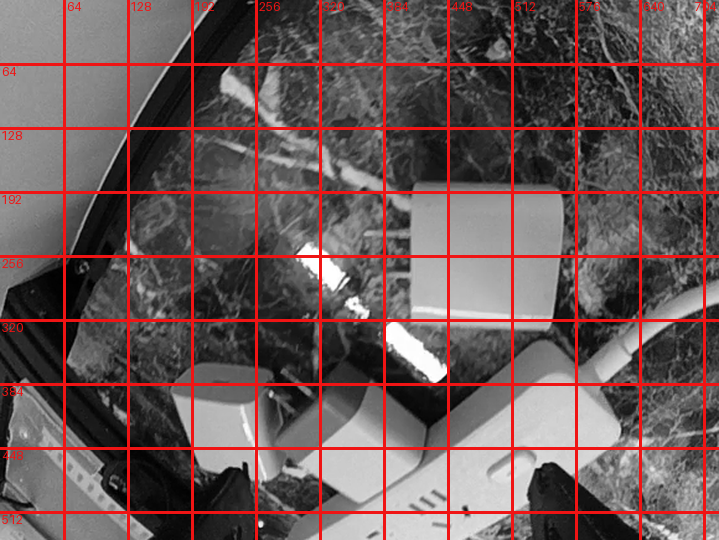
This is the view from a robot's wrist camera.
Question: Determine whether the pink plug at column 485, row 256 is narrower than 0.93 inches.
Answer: no

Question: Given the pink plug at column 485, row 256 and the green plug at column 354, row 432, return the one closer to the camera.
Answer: The pink plug is nearer the lens.

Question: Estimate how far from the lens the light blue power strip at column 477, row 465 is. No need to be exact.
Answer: I'd say 5 inches.

